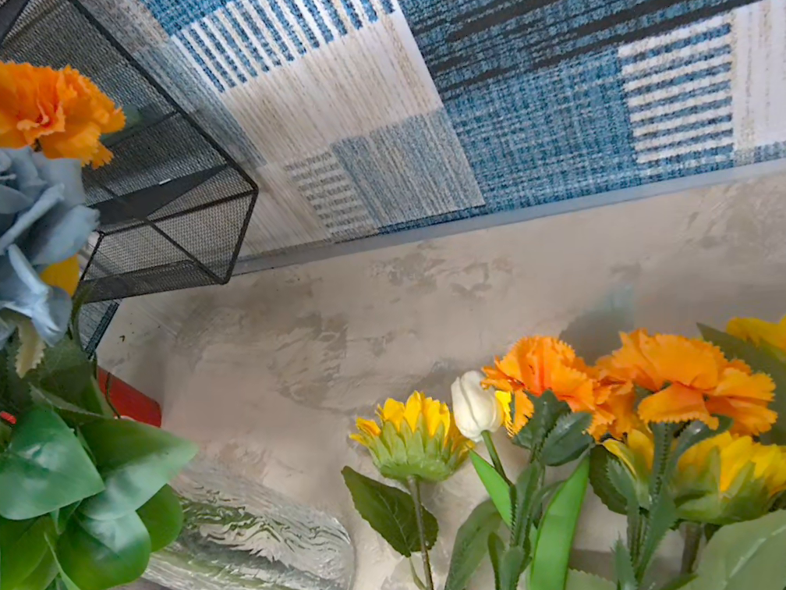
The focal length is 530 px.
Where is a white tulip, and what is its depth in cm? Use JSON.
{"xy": [475, 409], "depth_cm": 35.8}
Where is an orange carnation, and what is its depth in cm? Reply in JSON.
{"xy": [23, 103], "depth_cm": 22.3}
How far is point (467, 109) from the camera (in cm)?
46.0
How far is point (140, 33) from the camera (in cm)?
48.9
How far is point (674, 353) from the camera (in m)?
0.244
